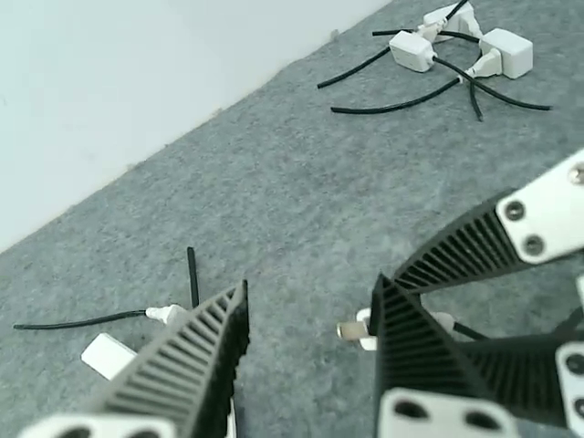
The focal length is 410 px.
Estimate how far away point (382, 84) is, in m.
0.439
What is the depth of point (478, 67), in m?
0.381
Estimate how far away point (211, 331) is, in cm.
9.6
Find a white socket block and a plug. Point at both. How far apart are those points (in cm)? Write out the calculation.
White socket block: at (516, 49), depth ≈ 36.2 cm
Plug: at (412, 50), depth ≈ 41.9 cm
Offset across the image ≈ 7.7 cm
Depth offset = 41.9 - 36.2 = 5.7 cm
Total distance = sqrt(offset across the image^2 + depth offset^2) = sqrt(7.7^2 + 5.7^2) = 9.6 cm
